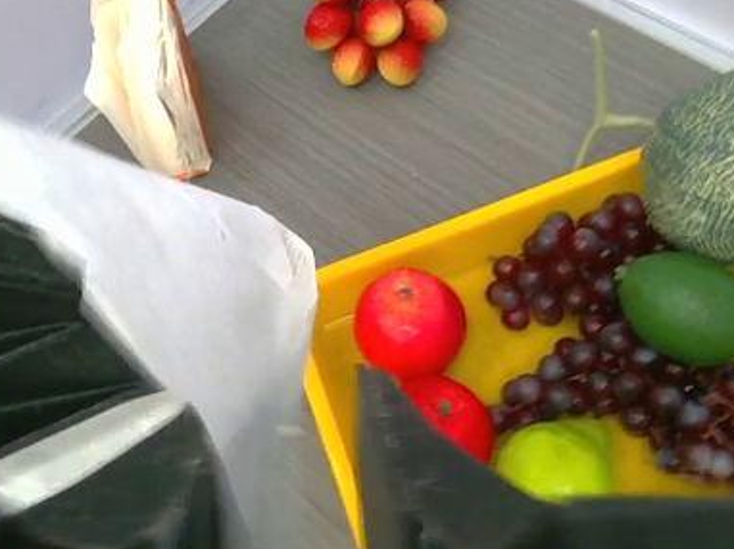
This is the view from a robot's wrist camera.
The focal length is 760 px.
Estimate the camera's range to the filter at (164, 275). Use centimetres. Number only.
=> 13.8
Depth of pixel (533, 423) from the viewer? Use centimetres. Number only.
=> 49.5
Range to pixel (179, 321)? Use centimetres. Number only.
=> 13.9
please estimate depth for pixel (475, 219)
Use centimetres. Number only.
=> 52.8
Depth-wise, pixel (27, 363) or pixel (504, 421): which comes first?
=> pixel (27, 363)
